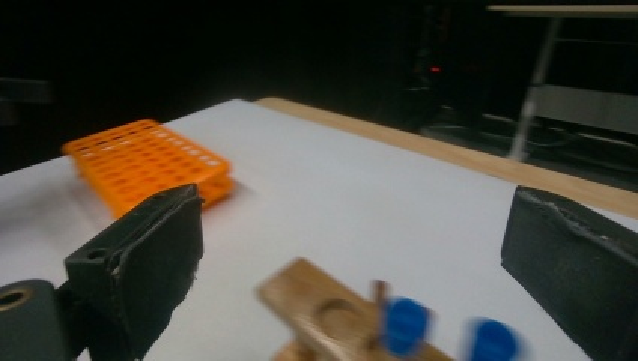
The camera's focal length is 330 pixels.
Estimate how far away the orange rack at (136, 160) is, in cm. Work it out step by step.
Real size: about 17.2 cm
Edges: (81, 174), (220, 157)
Apparent size = sqrt((220 - 81)^2 + (174 - 157)^2) = 140 px
Depth = focal length * real size / apparent size = 330 * 17.2 / 140 = 40.5 cm
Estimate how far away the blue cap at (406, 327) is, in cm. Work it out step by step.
Real size: about 1.4 cm
Edges: (385, 325), (425, 330)
Apparent size = sqrt((425 - 385)^2 + (330 - 325)^2) = 40 px
Depth = focal length * real size / apparent size = 330 * 1.4 / 40 = 11.5 cm
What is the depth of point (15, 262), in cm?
32.9
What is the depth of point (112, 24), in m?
0.917
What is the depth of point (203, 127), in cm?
61.3
